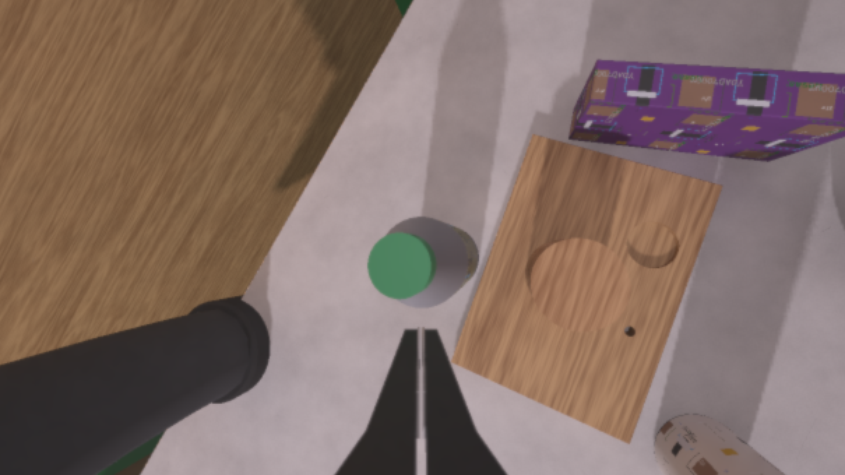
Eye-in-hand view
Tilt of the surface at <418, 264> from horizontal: 0 degrees
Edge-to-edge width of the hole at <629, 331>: 0.3 inches
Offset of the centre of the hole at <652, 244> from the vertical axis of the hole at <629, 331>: 2.4 inches
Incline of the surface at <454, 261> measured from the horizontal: 65 degrees
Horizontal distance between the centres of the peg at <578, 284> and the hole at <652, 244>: 2.5 inches
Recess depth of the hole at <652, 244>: 0.2 inches
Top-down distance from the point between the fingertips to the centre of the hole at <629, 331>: 4.5 inches
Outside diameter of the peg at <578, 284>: 2.0 inches
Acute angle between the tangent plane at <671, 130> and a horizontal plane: 90 degrees
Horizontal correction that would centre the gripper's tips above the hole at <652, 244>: 5.4 inches
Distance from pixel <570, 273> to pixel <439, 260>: 3.1 inches
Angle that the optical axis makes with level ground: 77 degrees
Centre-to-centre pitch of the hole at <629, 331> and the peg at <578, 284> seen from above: 2.2 inches
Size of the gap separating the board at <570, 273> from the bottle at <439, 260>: 0.2 inches
